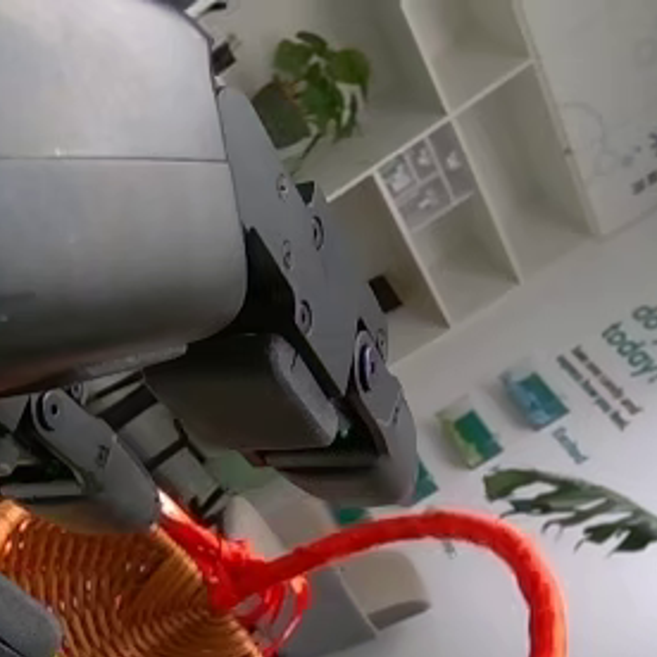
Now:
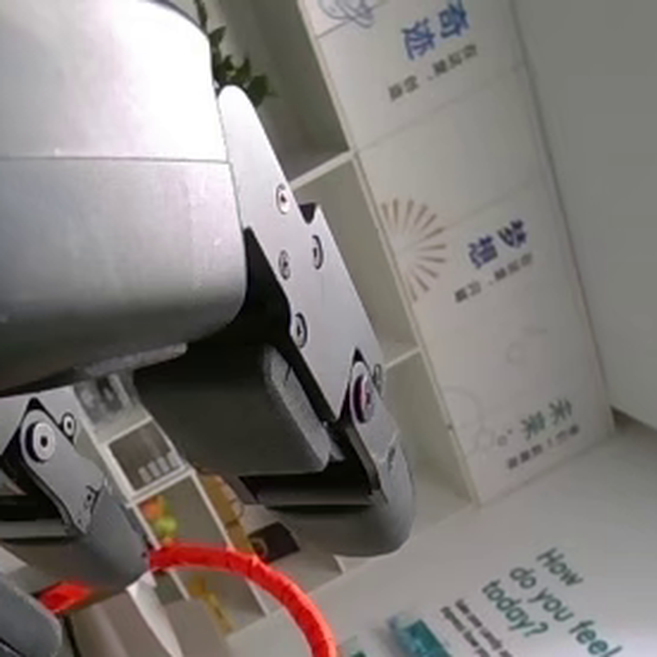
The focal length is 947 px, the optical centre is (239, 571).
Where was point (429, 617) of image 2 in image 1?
[544, 368]
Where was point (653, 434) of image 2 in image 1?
out of view
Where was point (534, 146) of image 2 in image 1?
out of view
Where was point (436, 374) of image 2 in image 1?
[552, 89]
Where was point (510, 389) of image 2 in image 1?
[637, 98]
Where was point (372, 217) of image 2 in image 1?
out of view
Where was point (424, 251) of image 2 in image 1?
out of view
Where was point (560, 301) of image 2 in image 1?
out of view
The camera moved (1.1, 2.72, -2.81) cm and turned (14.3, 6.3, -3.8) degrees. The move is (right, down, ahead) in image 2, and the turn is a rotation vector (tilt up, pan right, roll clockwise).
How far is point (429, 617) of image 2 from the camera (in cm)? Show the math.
Same point in image 1: (544, 368)
Lens distortion: small
Without the rotation = (544, 368) rotated by (-14.3, -6.3, 3.8) degrees = (432, 626)
Shift in y = 626 - 617 = 9 px, too small to triangulate
Depth ~ 385.1 cm
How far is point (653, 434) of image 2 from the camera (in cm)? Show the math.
Same point in image 1: out of view, so can't triangulate
Depth ~ 403.3 cm
